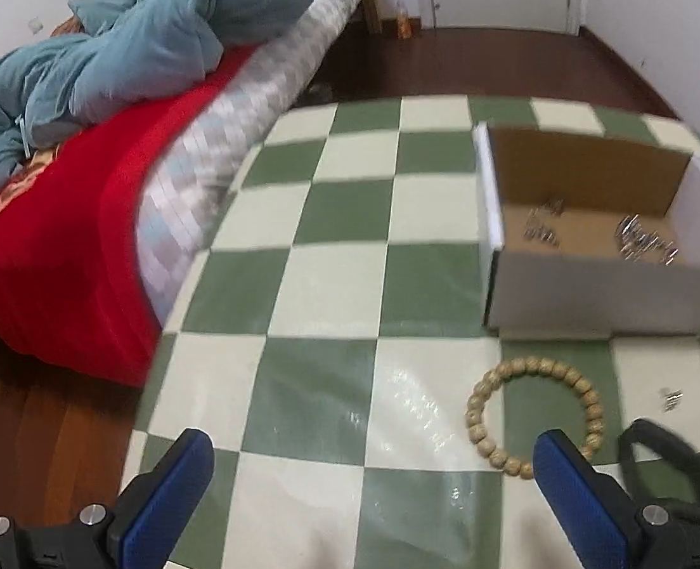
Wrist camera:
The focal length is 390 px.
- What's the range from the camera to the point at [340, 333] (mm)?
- 249 millimetres.
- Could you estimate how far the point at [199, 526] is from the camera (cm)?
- 18.6 centimetres.
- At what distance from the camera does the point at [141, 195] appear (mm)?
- 364 millimetres.
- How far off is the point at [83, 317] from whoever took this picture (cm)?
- 44.4 centimetres.
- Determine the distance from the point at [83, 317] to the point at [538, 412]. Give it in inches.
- 21.2 inches.
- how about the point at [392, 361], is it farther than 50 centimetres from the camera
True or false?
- False.
